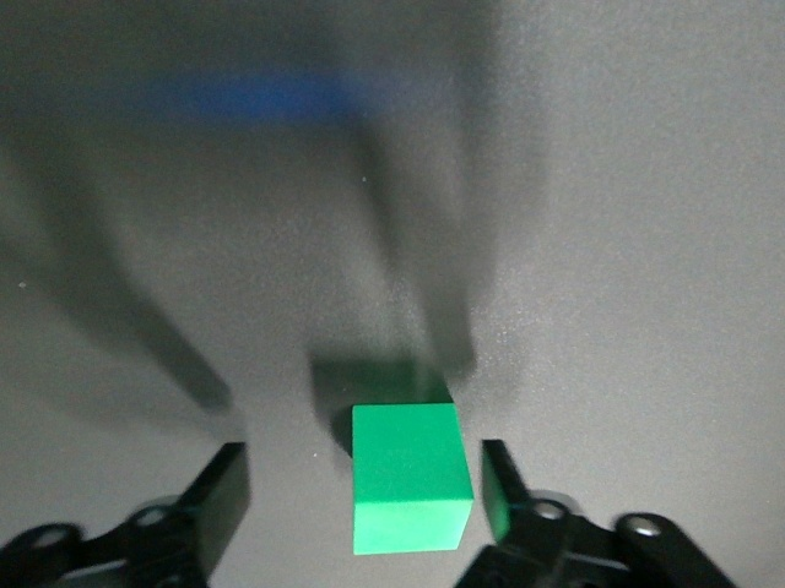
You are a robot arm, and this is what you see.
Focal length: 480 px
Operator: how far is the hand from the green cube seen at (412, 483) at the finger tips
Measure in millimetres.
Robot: Approximately 29 mm.
